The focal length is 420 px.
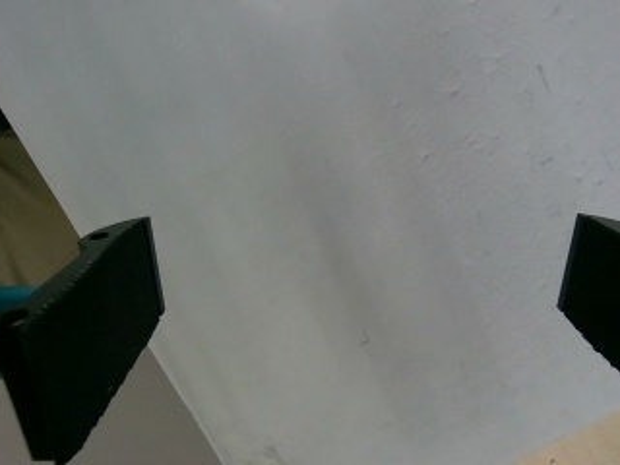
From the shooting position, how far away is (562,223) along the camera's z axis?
0.205 metres

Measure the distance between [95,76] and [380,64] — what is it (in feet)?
0.437

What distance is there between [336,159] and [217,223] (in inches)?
2.55

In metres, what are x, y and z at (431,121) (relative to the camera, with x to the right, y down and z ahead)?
(0.058, -0.053, 0.199)

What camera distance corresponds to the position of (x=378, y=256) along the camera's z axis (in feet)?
0.678

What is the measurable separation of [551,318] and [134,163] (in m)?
0.221

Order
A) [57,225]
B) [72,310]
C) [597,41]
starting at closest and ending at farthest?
[72,310], [597,41], [57,225]

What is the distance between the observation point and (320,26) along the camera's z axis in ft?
0.637

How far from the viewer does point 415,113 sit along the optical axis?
19.9 cm

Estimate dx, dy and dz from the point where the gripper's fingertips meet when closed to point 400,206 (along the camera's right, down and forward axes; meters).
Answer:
(0.033, -0.021, 0.092)

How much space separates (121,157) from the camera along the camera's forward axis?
201 mm

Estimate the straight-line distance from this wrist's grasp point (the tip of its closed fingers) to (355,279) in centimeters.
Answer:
9.8

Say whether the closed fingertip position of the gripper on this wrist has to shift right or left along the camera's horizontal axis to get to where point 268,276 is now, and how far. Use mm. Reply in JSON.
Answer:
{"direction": "left", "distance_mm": 31}

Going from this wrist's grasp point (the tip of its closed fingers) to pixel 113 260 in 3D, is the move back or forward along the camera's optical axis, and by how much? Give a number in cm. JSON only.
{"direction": "back", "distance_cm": 3.3}

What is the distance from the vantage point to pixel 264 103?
19.8cm

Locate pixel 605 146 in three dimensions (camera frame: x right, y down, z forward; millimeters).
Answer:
(144, -42, 201)

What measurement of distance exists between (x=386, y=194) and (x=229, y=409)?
0.135 meters

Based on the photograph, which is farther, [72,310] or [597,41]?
[597,41]

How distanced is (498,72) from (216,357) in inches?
7.70

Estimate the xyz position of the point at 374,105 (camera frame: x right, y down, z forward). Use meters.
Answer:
(0.031, -0.060, 0.198)

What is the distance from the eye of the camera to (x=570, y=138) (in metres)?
0.200

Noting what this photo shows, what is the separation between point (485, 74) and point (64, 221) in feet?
0.959

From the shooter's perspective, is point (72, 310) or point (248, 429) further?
point (248, 429)

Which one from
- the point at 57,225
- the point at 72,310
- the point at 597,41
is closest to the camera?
the point at 72,310

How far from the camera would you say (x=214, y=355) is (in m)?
0.213

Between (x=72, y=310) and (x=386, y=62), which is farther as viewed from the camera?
(x=386, y=62)

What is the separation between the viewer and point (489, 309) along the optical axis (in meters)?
0.210
